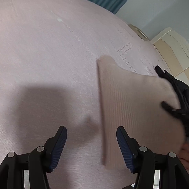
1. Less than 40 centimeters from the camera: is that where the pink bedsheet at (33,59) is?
yes
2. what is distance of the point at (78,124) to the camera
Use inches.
about 7.9 inches
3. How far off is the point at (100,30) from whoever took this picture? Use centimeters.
about 52.8 centimeters
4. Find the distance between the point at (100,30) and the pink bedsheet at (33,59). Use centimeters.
about 45.5 centimeters
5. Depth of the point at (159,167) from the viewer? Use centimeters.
about 5.8 centimeters
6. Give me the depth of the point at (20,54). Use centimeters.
about 20.7 centimeters
